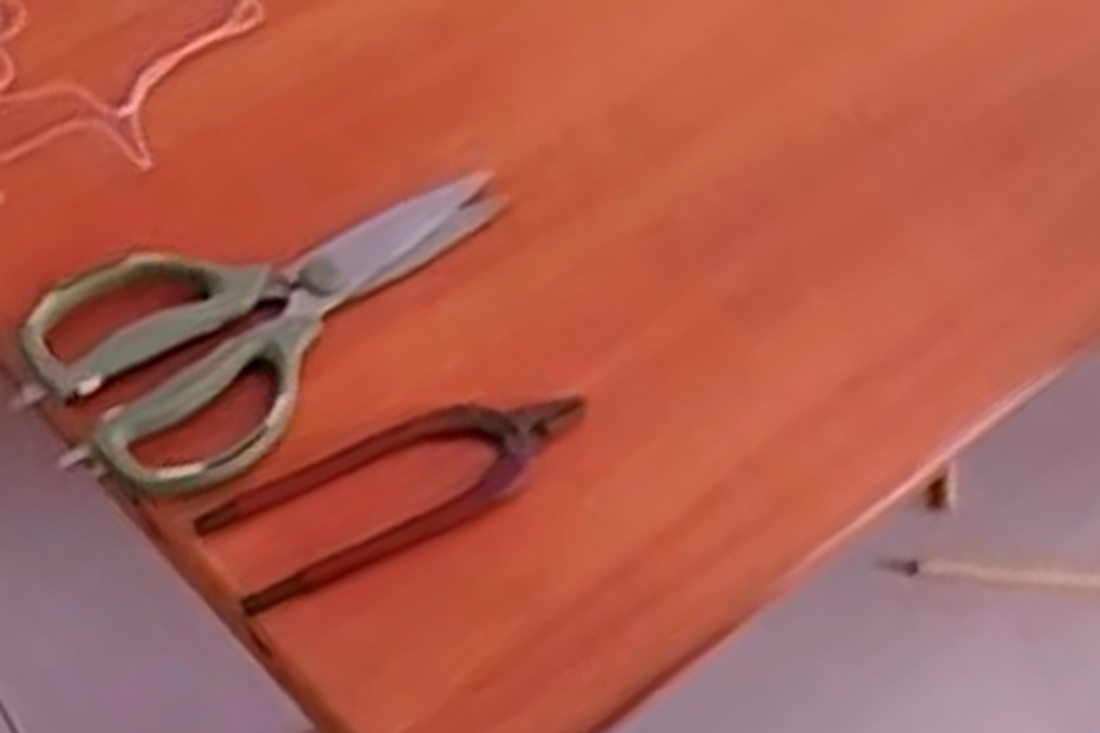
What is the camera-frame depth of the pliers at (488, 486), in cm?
70.3
